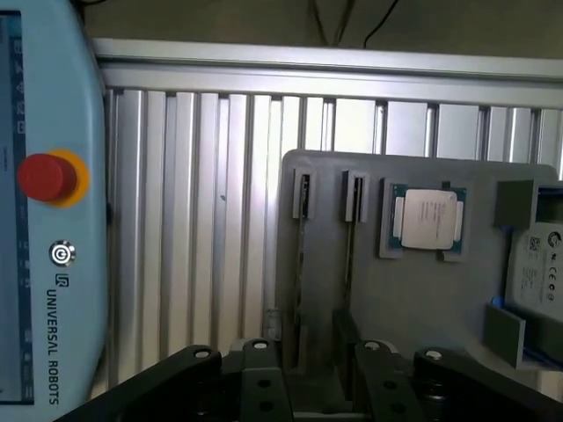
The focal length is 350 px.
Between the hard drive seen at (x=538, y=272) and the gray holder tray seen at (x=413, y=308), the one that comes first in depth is the hard drive.
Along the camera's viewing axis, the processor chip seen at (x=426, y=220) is 9.6 in out.
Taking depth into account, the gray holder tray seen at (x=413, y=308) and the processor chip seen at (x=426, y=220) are 2.7 in apart.
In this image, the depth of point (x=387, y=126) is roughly 10.3 in.
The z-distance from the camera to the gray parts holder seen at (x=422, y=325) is 10.3 in.
